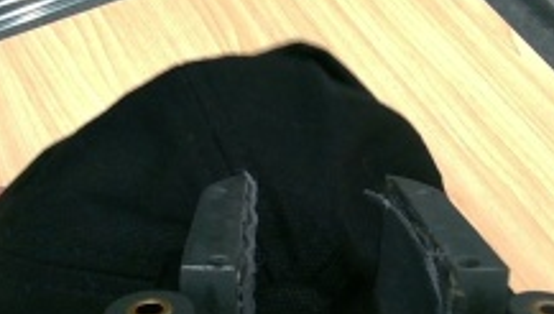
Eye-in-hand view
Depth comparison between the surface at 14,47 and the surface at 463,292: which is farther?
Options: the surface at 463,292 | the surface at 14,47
the surface at 14,47
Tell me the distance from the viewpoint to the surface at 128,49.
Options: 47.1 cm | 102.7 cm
47.1 cm
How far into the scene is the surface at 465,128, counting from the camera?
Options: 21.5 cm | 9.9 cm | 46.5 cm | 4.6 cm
46.5 cm
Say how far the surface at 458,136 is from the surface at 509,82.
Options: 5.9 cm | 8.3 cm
8.3 cm
